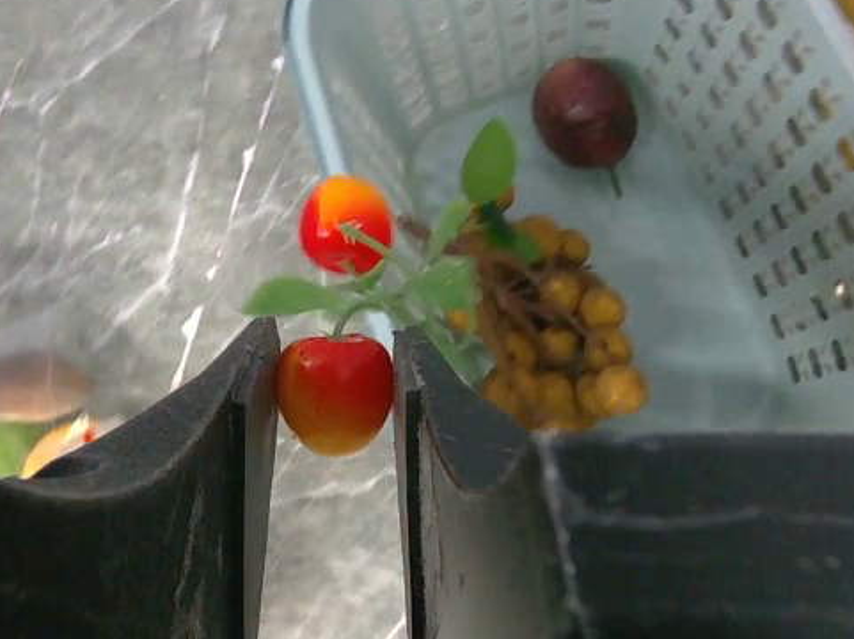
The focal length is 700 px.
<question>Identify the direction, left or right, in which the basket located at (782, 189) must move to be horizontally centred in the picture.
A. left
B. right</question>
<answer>A</answer>
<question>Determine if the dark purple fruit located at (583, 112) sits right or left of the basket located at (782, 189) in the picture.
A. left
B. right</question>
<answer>A</answer>
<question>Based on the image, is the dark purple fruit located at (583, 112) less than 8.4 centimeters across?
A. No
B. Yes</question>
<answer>B</answer>
